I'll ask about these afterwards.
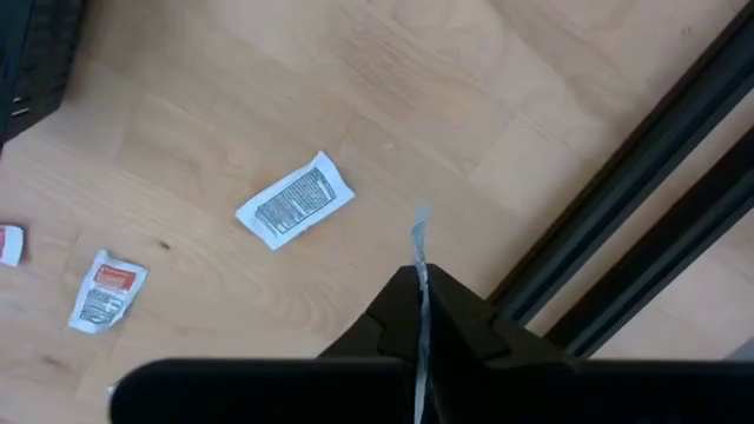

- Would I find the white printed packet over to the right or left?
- Left.
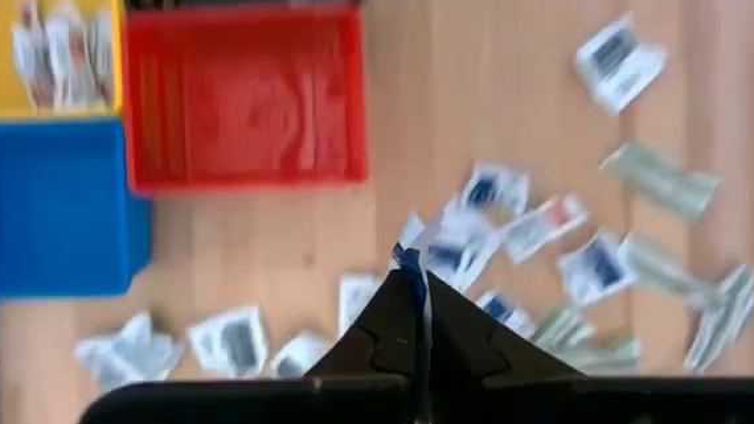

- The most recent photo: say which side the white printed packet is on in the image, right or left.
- Right.
